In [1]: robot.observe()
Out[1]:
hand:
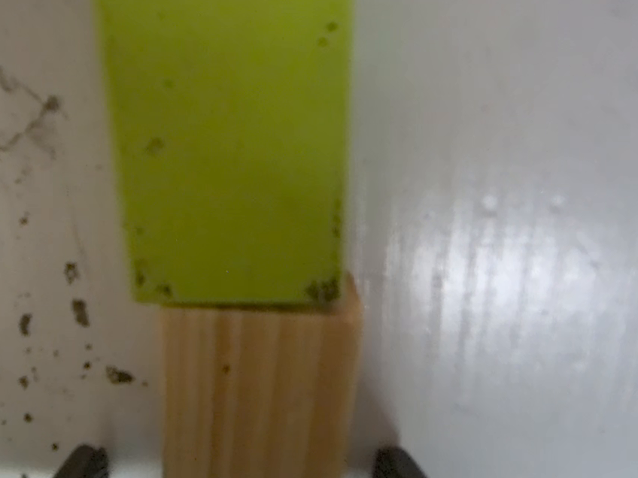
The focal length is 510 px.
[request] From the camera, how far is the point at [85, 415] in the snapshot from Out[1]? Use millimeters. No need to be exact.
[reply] 92
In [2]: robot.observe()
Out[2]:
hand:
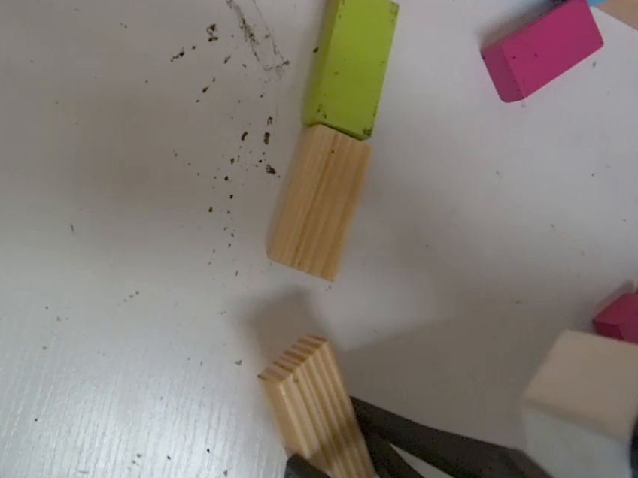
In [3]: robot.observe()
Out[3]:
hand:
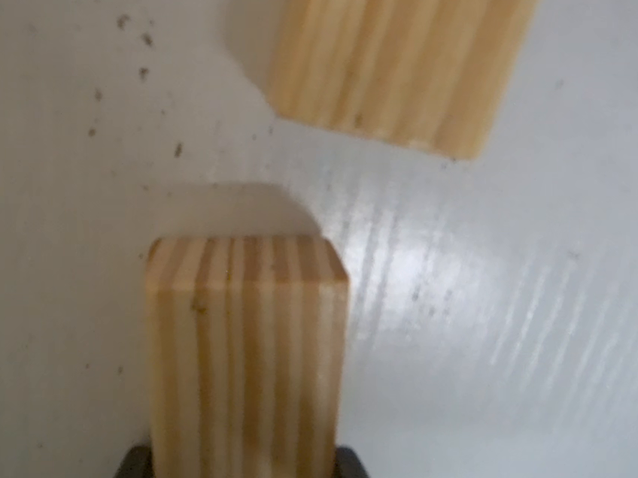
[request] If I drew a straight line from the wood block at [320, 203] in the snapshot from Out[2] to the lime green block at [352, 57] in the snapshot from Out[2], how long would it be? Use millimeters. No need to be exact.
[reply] 61
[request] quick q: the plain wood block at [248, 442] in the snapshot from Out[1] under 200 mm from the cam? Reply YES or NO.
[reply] YES
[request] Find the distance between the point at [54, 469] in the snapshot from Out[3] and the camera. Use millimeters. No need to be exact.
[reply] 91
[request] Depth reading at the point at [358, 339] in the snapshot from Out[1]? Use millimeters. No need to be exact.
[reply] 75
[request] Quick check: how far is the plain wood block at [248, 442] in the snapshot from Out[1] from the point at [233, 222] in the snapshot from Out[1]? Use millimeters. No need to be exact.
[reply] 35
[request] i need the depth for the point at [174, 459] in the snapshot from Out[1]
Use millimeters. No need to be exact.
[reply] 79
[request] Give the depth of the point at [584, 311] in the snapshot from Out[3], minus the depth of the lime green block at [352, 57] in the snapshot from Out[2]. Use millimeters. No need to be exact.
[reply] -114
